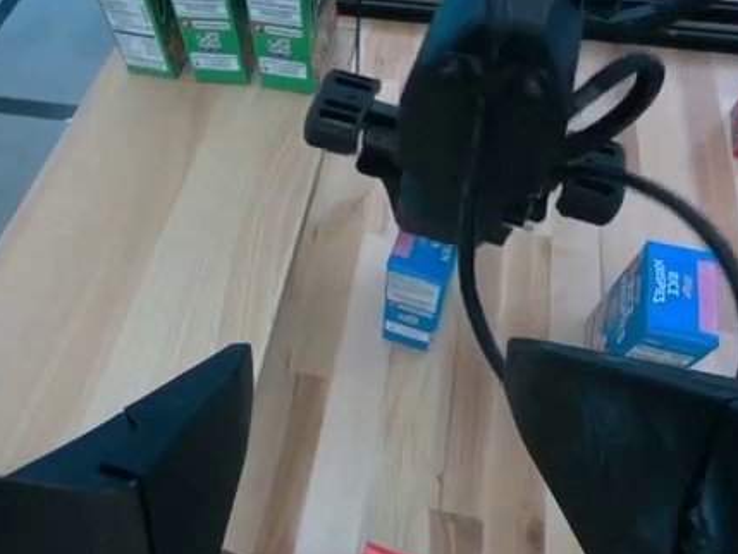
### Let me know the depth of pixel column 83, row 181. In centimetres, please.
37.3 cm

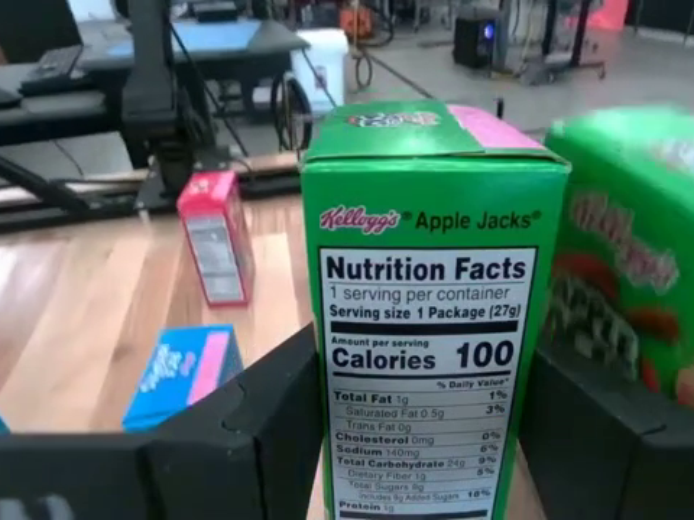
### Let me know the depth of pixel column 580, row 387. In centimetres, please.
7.0 cm

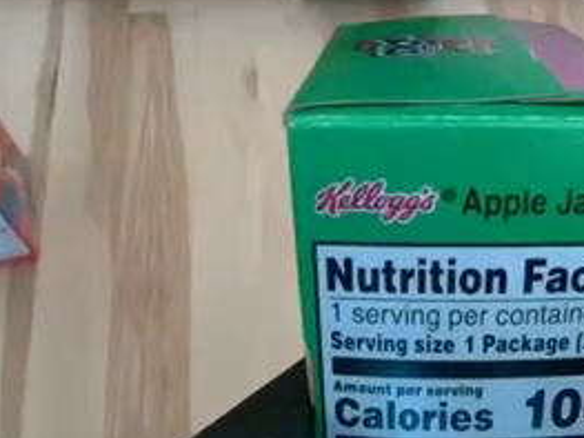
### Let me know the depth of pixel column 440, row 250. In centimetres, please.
7.8 cm

